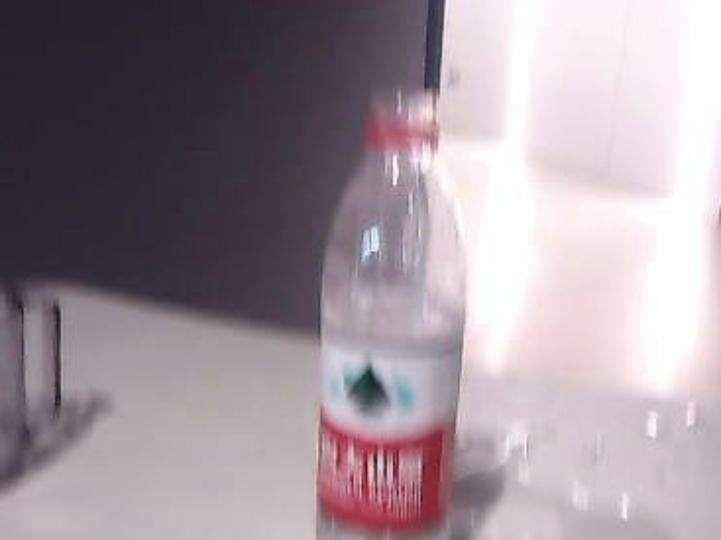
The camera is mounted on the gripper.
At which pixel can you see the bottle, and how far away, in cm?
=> (388, 364), 37 cm
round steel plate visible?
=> no
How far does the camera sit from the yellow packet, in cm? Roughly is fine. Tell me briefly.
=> I can't see the yellow packet here.
